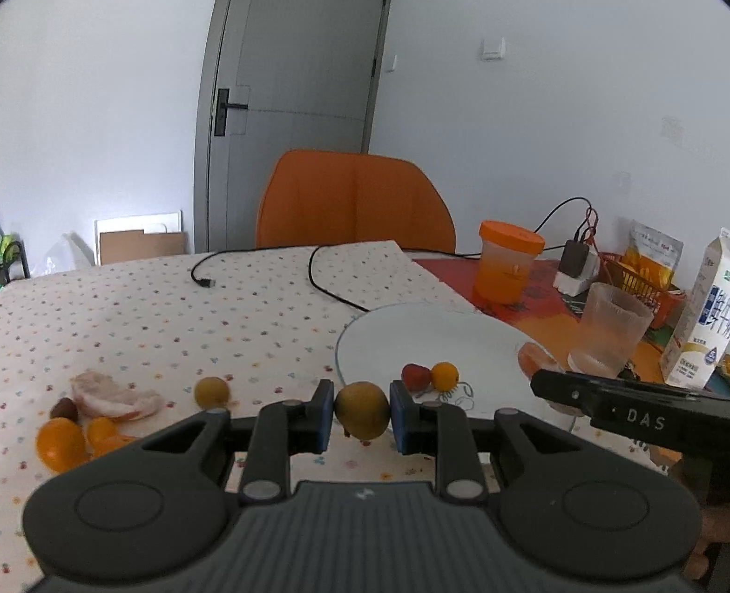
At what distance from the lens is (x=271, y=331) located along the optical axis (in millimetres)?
340

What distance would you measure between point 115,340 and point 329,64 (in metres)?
1.671

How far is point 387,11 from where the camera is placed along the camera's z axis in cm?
138.1

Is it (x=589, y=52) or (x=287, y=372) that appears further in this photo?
(x=589, y=52)

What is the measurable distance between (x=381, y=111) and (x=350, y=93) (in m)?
0.189

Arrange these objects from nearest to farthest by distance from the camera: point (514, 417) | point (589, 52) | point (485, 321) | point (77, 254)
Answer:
point (514, 417)
point (485, 321)
point (589, 52)
point (77, 254)

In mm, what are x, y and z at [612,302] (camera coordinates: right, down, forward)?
(298, 5, 340)

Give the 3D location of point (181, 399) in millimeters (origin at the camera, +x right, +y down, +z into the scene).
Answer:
(-144, 80, 236)

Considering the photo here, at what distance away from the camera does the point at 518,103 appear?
2.859 ft

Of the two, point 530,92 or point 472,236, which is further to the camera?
point 472,236

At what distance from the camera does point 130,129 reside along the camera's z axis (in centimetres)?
118.0

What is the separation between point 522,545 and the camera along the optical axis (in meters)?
0.040

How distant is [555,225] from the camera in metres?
0.848

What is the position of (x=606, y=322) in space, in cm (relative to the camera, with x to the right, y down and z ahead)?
(25.4, 2.5, 29.9)

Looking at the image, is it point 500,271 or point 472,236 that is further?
point 472,236

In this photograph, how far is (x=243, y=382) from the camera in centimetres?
26.7

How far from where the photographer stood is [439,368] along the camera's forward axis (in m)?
0.281

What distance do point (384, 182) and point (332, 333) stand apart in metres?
0.562

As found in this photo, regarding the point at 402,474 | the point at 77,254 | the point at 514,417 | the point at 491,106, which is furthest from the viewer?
the point at 77,254

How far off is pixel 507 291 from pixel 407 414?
0.430m

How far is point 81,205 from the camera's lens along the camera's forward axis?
1.198m

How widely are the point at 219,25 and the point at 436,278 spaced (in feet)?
5.122

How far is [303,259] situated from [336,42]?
1.501m
